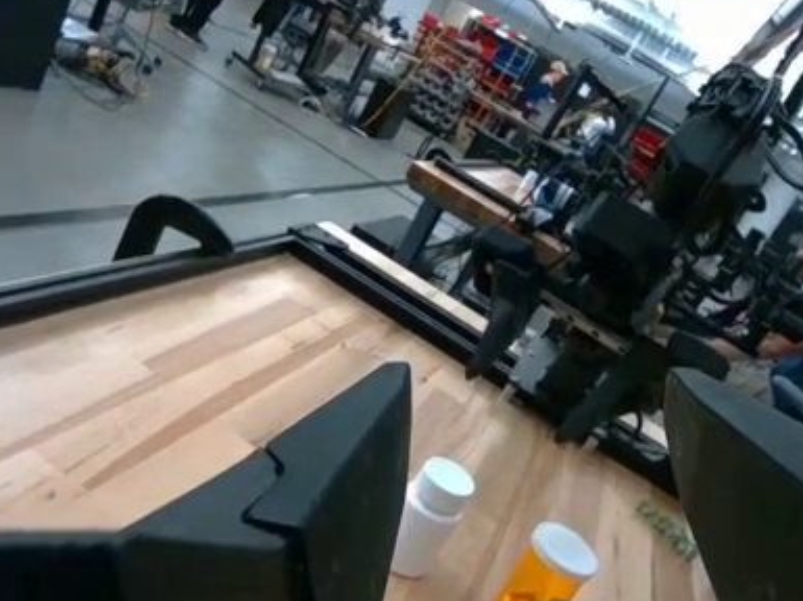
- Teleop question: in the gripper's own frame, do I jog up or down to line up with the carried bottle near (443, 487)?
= down
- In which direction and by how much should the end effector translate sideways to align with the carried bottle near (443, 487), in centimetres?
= 3.8 left
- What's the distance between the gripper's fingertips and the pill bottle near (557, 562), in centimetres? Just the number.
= 34.6
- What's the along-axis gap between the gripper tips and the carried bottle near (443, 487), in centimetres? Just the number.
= 26.0
